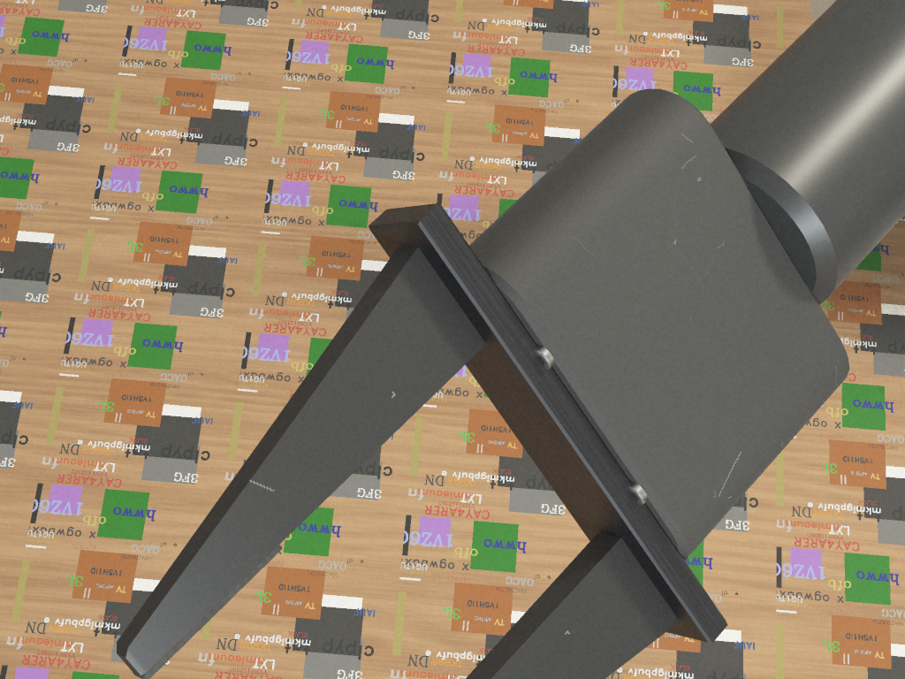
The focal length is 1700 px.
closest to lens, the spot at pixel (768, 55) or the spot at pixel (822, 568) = The spot at pixel (822, 568).
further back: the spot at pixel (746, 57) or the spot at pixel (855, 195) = The spot at pixel (746, 57).
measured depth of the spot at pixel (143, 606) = 0.9 feet.
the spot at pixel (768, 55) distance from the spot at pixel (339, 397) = 4.7 feet.
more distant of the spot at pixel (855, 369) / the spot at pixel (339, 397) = The spot at pixel (855, 369).
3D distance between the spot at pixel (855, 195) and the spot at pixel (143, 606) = 0.5 feet.
